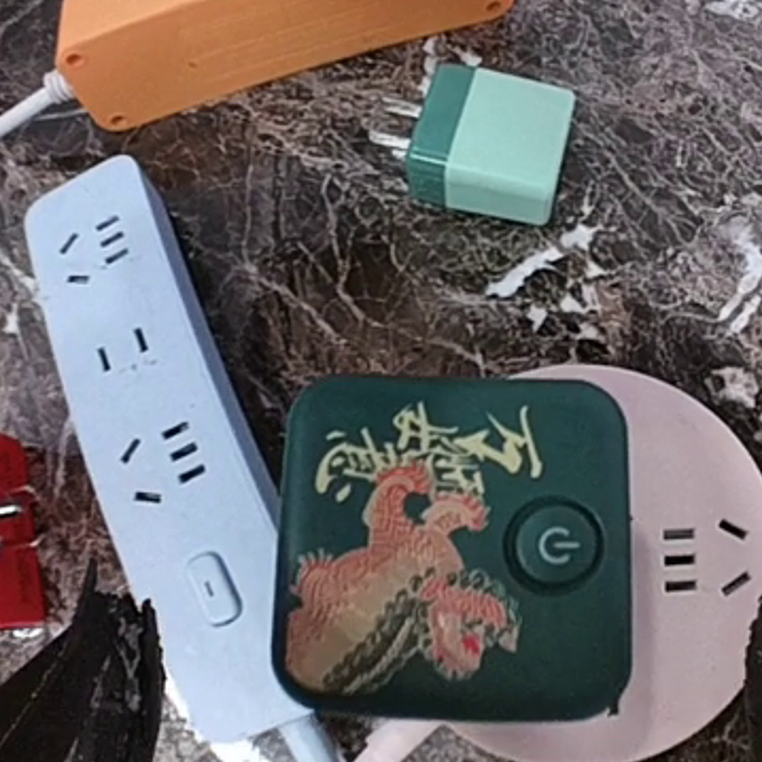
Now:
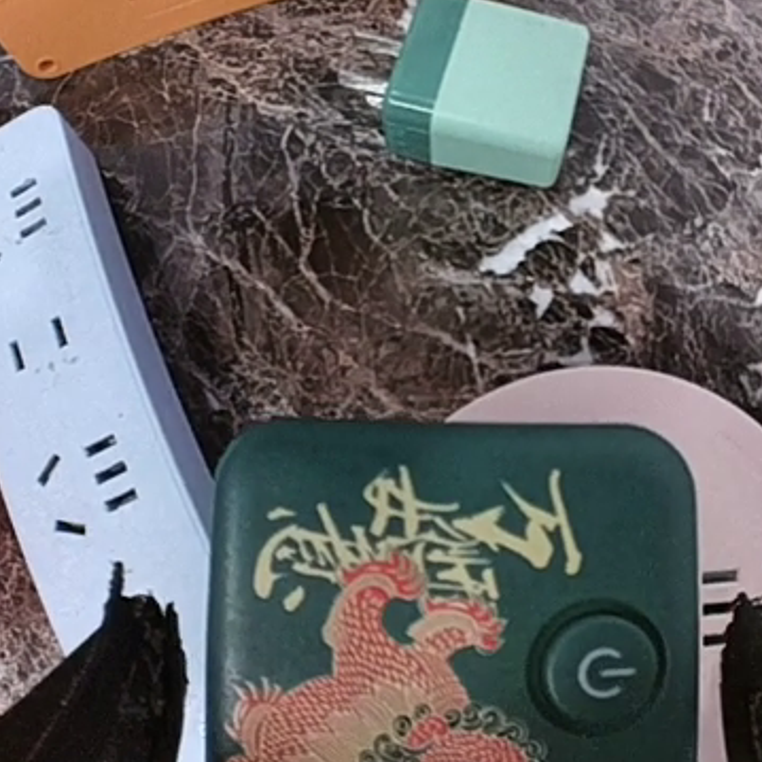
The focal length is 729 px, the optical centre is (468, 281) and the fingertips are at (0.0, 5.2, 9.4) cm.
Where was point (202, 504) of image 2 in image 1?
[259, 476]
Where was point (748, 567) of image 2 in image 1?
[702, 527]
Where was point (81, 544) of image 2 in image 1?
[157, 510]
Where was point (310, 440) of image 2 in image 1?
[357, 387]
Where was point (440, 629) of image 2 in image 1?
[444, 513]
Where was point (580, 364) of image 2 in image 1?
[565, 365]
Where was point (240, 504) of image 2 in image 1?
[307, 430]
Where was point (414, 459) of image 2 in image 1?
[428, 398]
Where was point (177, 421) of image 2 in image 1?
[237, 415]
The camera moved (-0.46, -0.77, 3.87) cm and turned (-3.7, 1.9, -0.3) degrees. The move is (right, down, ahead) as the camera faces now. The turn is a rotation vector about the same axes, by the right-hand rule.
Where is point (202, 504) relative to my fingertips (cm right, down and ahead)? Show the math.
Match in image 1: (259, 476)
Lens distortion: large, but it has little effect on this depth
Corrected for the turn = (259, 476) rotated by (3.7, -1.9, 0.3) degrees = (235, 427)
Shift in y = 427 - 504 = -77 px
Pixels from centre = 427 - 281 = 146 px
Depth = (focal length × move down - pixels from centre × move ahead) / shift = (729 × (-0.77) - 146 × 3.87) / (-77) = (-561.33 - 565.02) / (-77) = -1126.35 / (-77) = 14.6 cm
Right of the camera ≈ -5.8 cm
Down from the camera ≈ 4.9 cm
From the fingertips = (right, down, depth) - fingertips = (-5.8, 4.9, 14.6) - (0.0, 5.2, 9.4) = (-5.8, -0.3, 5.2) cm
Between the fingers? no
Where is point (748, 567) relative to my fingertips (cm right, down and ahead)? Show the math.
Match in image 1: (702, 527)
Lens distortion: too large to triangulate
Estimated depth ≈ 13.0 cm
Right of the camera ≈ 5.6 cm
Down from the camera ≈ 5.7 cm
From the fingertips = (right, down, depth) - fingertips = (5.6, 5.7, 13.0) - (0.0, 5.2, 9.4) = (5.6, 0.5, 3.6) cm
Between the fingers? no
